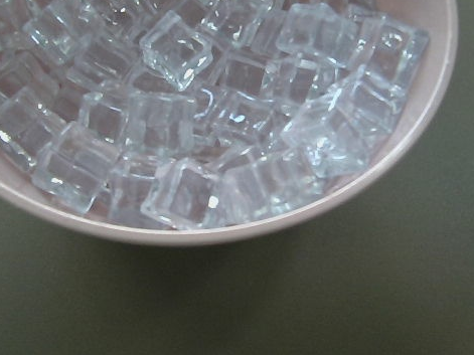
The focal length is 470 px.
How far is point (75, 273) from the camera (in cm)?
21.6
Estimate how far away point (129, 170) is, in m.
0.179
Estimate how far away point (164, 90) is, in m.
0.209
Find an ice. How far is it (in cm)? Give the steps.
Location: (21, 125)
Endpoints: (2, 152), (44, 106)
Span in the image = sqrt((44 - 2)^2 + (152 - 106)^2) = 62 px
Real span: about 2.5 cm
Distance from the camera = focal length * real span / span in the image = 470 * 2.5 / 62 = 19.0 cm
